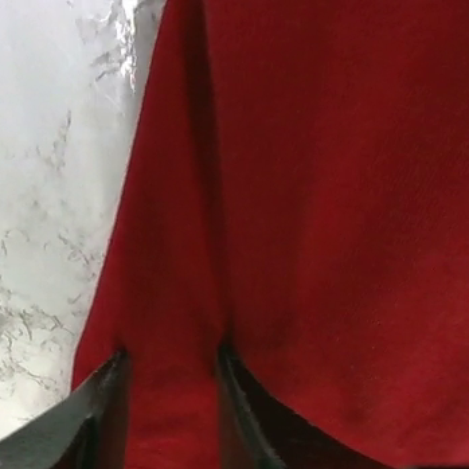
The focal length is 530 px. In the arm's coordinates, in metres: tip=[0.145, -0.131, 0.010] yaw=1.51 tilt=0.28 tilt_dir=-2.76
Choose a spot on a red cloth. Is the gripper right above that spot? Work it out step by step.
Red cloth: pixel (360, 194)
Going straight down, the gripper lands at: (169, 366)
Error right in the image ~ 0.042 m
Error up in the image ~ 0.056 m
Image right, in the arm's axes = (cos(yaw), sin(yaw)) = (cos(1.51), sin(1.51)) = (0.061, 0.998)
Image up, in the arm's axes = (-sin(yaw), cos(yaw)) = (-0.998, 0.061)
Move = error right * image right + error up * image up = 0.042 * (0.061, 0.998) + 0.056 * (-0.998, 0.061) = (-0.053, 0.045) m
Goal = tip + move = (0.145, -0.131) + (-0.053, 0.045) = (0.092, -0.086) m
Distance to move = sqrt((-0.053)**2 + 0.045**2) = 0.070 m
Lined up (within 0.02 m)? 0.070 >= 0.02, so no
